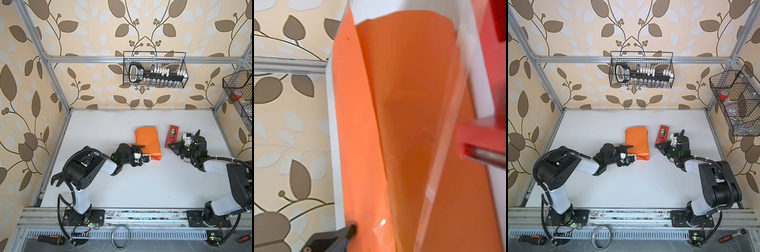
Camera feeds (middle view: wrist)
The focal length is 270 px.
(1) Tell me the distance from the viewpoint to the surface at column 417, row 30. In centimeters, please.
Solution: I'd say 17.9 cm.
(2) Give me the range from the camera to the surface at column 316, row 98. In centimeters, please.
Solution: The camera is 89.0 cm from the surface at column 316, row 98.
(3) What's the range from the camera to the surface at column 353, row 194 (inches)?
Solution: The surface at column 353, row 194 sits about 8.9 in away.
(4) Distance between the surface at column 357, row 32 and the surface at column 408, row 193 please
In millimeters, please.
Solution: roughly 103 mm
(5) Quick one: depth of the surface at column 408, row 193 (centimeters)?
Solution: Somewhere near 15.3 cm.
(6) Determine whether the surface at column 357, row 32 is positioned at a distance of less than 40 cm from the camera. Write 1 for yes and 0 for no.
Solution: 1
